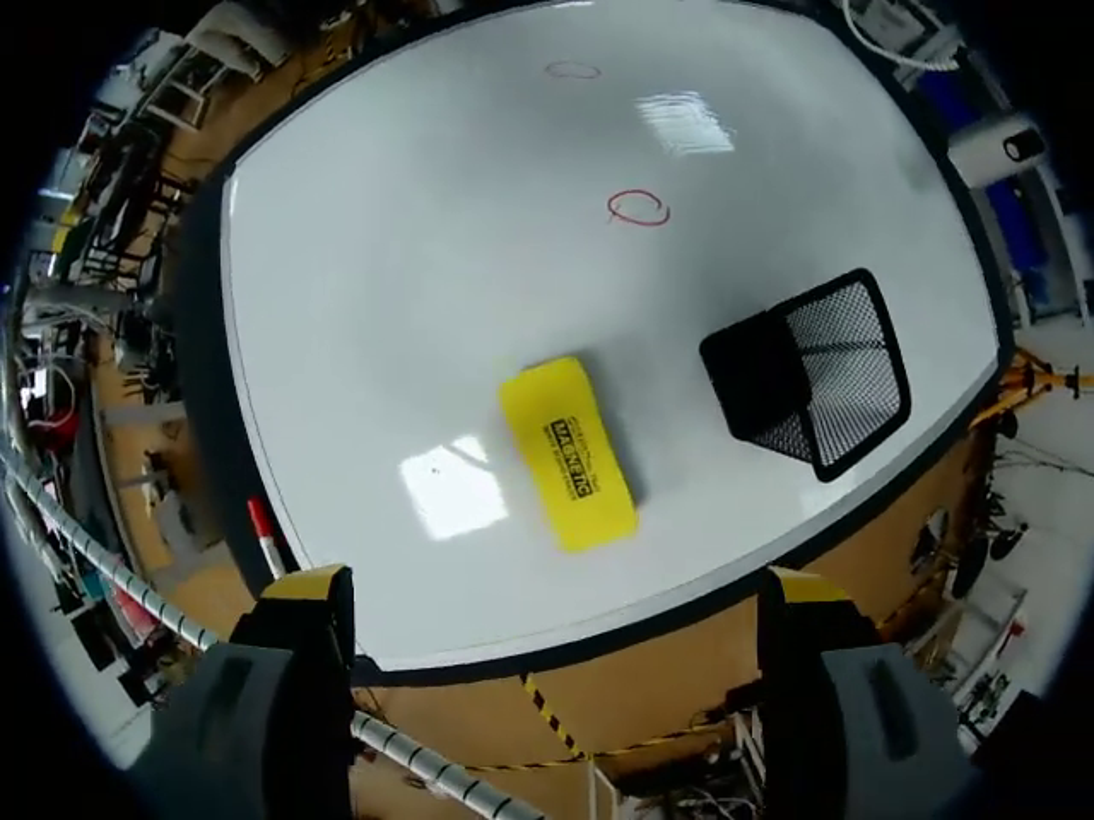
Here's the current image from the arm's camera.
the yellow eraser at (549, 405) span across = 5 centimeters.
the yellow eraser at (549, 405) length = 11 centimeters.
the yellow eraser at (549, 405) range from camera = 20 centimeters.
